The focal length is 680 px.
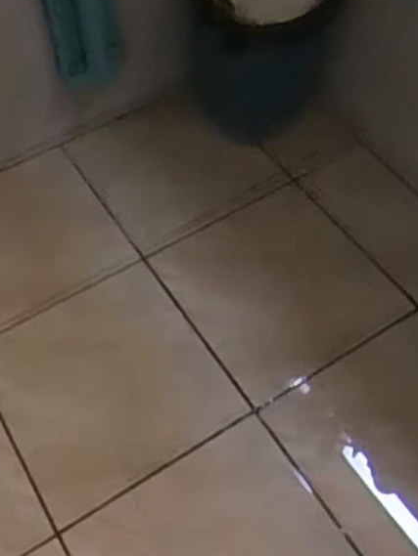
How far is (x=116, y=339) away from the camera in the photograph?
3.352ft

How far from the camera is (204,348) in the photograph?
101.8 cm

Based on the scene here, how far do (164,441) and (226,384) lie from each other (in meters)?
0.121

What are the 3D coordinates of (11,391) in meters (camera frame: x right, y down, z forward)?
(-0.285, 0.163, 0.975)

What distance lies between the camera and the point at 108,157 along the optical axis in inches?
47.88

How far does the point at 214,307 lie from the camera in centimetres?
106.2

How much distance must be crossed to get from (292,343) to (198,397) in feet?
0.537

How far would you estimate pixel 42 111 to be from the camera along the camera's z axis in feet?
3.752

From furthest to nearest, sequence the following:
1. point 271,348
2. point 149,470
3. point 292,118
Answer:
1. point 292,118
2. point 271,348
3. point 149,470

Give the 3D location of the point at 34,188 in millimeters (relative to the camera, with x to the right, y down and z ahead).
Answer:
(-303, -157, 1162)

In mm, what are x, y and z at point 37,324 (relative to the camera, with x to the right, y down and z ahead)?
(-263, 72, 1036)

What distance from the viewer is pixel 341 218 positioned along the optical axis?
118.4 centimetres

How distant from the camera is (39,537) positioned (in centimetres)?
86.5

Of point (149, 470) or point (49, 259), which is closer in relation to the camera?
point (149, 470)

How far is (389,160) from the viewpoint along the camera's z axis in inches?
45.58

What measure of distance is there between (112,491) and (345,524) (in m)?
0.295

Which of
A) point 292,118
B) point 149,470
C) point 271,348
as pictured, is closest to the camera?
point 149,470

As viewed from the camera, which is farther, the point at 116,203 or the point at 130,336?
the point at 116,203

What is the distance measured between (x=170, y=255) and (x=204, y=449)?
324 mm

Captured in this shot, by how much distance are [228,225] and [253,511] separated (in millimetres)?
461

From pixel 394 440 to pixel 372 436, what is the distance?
0.091 ft

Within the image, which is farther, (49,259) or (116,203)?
(116,203)

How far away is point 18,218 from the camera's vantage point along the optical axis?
115.6 centimetres
